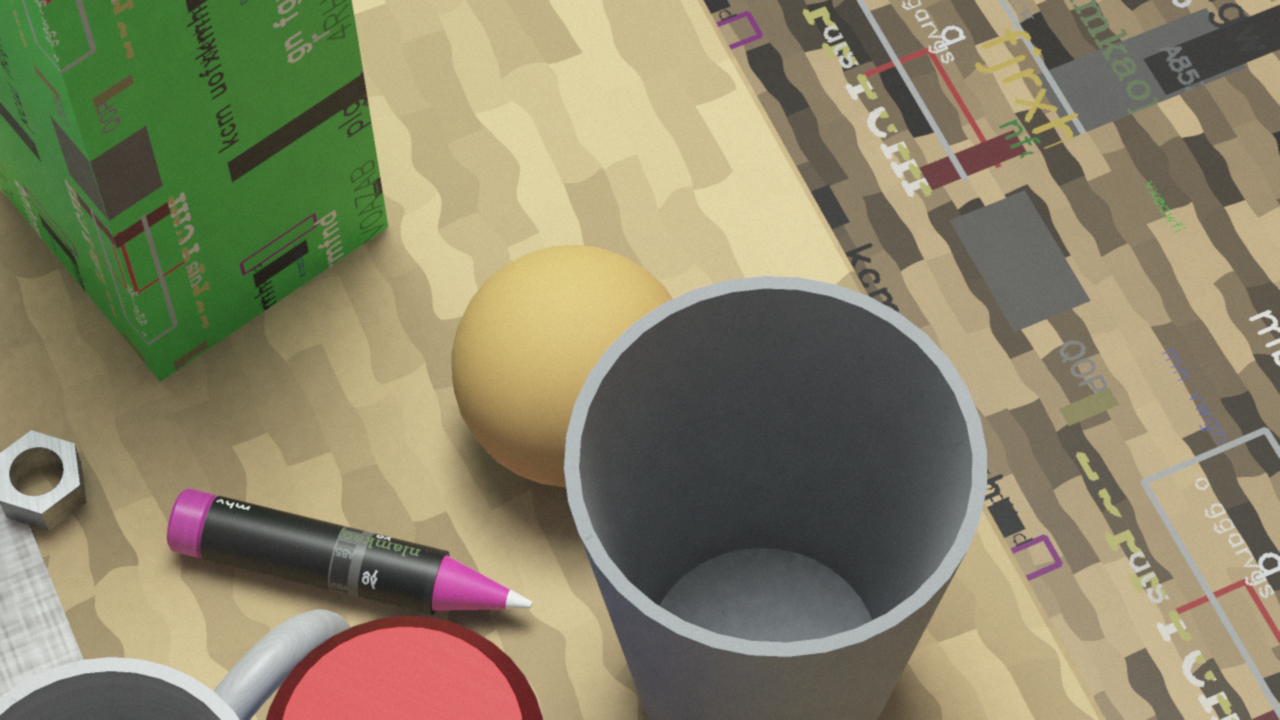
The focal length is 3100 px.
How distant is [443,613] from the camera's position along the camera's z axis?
28.66 inches

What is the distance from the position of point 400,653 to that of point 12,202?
24.9 centimetres

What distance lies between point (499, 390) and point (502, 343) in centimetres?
1.1

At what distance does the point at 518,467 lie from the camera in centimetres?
71.6

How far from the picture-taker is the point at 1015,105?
66.48 inches

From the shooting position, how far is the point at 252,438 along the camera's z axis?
750 mm

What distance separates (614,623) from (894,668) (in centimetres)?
6.0

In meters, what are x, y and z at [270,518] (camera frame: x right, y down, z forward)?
(-0.086, 0.037, 0.723)

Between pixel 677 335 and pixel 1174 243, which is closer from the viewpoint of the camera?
pixel 677 335

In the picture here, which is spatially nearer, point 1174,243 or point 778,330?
point 778,330

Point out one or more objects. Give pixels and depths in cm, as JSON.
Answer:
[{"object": "ball", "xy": [542, 348], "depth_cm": 69.9}, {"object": "nut", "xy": [51, 502], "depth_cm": 72.8}]

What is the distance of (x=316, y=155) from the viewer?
727 millimetres

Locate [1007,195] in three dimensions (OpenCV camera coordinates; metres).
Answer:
(0.197, -0.088, 1.662)

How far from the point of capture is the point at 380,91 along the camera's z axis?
79.6 centimetres

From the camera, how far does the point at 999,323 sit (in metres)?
1.626

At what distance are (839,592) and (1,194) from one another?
0.774 feet

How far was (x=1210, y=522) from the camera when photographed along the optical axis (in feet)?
5.154

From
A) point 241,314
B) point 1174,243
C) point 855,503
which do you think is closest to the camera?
point 855,503
